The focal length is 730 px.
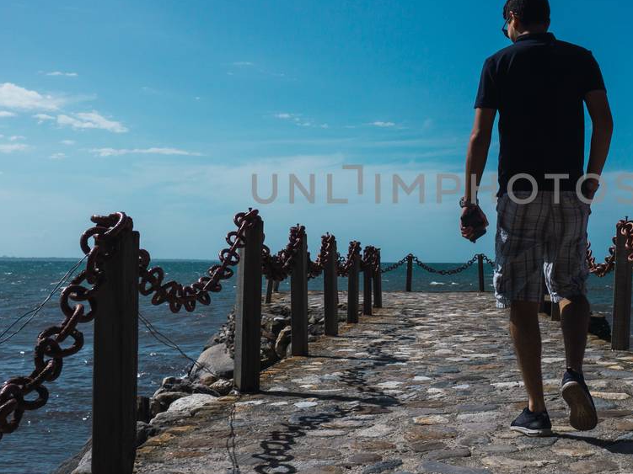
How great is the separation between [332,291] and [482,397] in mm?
4881

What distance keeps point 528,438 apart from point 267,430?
1543 millimetres

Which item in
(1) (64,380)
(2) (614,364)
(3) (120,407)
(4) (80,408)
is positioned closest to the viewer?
(3) (120,407)

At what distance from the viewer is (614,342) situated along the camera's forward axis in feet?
23.8

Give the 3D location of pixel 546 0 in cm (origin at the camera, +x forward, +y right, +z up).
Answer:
(383, 126, 130)

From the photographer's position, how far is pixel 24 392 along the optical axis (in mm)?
3190

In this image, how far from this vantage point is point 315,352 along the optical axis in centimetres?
837

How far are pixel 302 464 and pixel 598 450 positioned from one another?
148cm

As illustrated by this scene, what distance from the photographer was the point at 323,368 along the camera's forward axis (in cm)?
709

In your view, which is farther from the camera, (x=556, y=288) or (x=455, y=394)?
(x=455, y=394)

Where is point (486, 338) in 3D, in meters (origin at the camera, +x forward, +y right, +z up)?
(9.09, 2.14, -1.28)

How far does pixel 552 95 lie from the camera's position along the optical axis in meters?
3.64

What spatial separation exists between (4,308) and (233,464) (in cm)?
3583

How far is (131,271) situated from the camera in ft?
11.8

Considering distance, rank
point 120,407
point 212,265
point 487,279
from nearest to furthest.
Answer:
point 120,407
point 212,265
point 487,279

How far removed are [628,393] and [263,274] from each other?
10.7ft

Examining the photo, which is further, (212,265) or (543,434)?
(212,265)

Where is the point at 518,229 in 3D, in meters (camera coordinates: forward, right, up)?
(3.70, 1.05, 0.04)

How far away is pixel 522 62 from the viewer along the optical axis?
3.67m

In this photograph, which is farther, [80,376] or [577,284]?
[80,376]

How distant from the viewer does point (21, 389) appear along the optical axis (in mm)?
3148

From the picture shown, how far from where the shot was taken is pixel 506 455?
364 centimetres

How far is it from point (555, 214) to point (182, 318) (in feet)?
86.0
